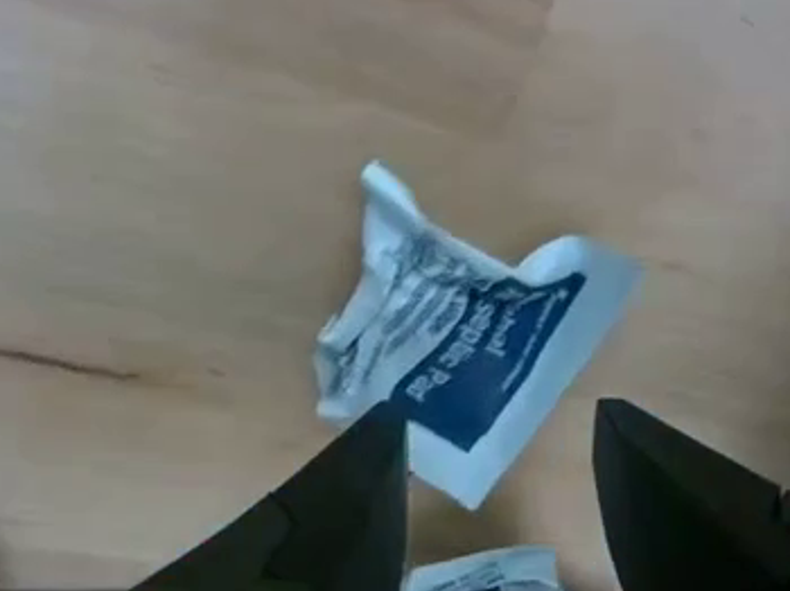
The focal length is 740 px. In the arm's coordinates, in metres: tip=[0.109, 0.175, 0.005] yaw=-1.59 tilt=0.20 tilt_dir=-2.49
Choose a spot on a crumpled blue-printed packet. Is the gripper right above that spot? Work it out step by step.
Crumpled blue-printed packet: pixel (463, 353)
Going straight down, the gripper lands at: (505, 389)
Error right in the image ≈ -0.007 m
Error up in the image ≈ 0.008 m
Image right, in the arm's axes = (cos(yaw), sin(yaw)) = (cos(-1.59), sin(-1.59)) = (-0.019, -1.000)
Image up, in the arm's axes = (-sin(yaw), cos(yaw)) = (1.000, -0.019)
Move = error right * image right + error up * image up = -0.007 * (-0.019, -1.000) + 0.008 * (1.000, -0.019) = (0.008, 0.007) m
New position = tip + move = (0.109, 0.175) + (0.008, 0.007) = (0.117, 0.182) m
Distance to move = sqrt(0.008^2 + 0.007^2) = 0.011 m
Lined up (within 0.02 m)? 0.011 < 0.02, so yes
